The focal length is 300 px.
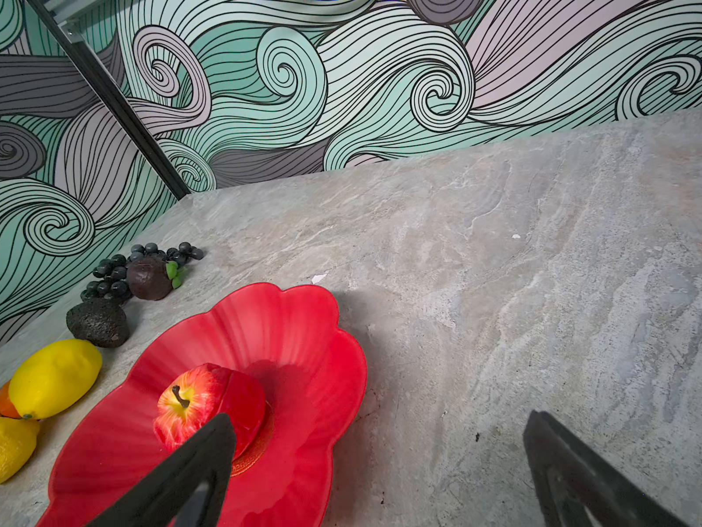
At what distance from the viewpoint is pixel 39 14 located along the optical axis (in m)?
0.645

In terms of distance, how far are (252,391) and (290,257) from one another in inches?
8.93

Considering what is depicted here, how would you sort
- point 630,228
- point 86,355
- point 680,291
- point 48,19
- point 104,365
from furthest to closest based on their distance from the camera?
point 48,19
point 104,365
point 86,355
point 630,228
point 680,291

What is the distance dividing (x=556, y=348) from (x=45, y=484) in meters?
0.482

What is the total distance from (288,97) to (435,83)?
0.296 metres

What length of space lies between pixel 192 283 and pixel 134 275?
0.241ft

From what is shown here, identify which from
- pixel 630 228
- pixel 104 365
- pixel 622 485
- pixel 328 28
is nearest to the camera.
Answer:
pixel 622 485

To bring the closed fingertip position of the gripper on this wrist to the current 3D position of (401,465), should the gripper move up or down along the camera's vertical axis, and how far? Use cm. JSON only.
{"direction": "down", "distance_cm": 8.5}

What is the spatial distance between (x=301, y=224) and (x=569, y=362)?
1.356 feet

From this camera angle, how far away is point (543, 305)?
0.255m

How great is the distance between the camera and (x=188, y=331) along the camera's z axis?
333 mm

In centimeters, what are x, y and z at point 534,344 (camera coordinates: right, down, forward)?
(15.3, 6.3, 23.4)

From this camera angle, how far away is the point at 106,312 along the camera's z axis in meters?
0.431

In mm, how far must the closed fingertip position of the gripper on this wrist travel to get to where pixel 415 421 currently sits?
153

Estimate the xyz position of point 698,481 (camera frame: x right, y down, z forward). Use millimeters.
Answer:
(194, 115, 148)

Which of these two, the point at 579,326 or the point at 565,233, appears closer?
the point at 579,326

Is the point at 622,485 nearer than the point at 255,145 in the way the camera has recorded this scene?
Yes

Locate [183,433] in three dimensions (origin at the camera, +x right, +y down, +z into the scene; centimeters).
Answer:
(-11.5, 11.1, 22.0)

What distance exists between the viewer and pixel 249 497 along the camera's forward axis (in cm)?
23.1

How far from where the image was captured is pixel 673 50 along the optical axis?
369 millimetres

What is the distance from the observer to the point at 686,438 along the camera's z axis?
0.161m

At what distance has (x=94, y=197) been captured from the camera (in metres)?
0.723

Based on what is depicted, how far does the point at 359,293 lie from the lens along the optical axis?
348mm

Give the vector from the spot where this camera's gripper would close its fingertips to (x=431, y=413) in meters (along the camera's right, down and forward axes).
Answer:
(0.055, 0.060, 0.131)

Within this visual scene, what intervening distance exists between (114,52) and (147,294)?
1.809 ft

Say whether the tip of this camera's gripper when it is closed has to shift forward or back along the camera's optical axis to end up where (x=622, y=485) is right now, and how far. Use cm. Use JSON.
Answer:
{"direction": "back", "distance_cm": 3.3}

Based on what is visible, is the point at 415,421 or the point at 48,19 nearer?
the point at 415,421
